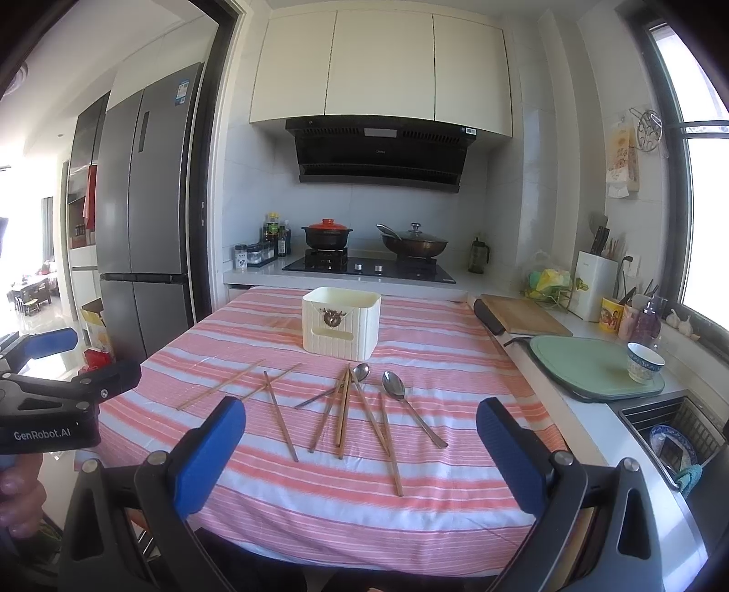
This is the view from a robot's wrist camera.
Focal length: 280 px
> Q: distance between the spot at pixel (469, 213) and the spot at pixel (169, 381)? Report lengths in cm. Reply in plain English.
About 160.2 centimeters.
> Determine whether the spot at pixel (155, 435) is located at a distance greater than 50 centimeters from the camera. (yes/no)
No
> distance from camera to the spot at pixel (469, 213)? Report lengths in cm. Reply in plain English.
Around 146.2 centimeters.
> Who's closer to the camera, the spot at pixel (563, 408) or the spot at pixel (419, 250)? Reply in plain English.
Should be the spot at pixel (563, 408).
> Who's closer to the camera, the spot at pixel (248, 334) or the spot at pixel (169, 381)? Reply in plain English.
The spot at pixel (169, 381), I think.
